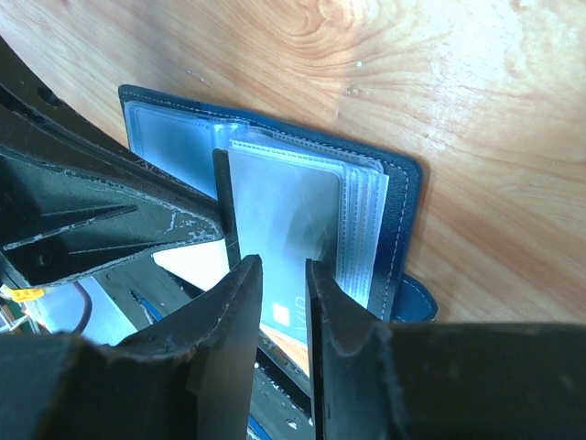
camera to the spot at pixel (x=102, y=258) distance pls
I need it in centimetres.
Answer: approx. 16.3 centimeters
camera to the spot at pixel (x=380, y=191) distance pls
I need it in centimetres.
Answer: approx. 12.4 centimeters
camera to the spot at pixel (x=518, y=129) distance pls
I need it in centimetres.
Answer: approx. 9.6 centimeters
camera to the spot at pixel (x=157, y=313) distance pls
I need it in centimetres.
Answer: approx. 32.5 centimeters
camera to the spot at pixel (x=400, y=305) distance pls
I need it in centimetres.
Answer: approx. 14.1 centimeters
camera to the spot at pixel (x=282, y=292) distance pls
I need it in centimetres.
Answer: approx. 16.9 centimeters
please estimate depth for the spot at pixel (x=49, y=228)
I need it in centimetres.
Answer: approx. 14.8 centimeters
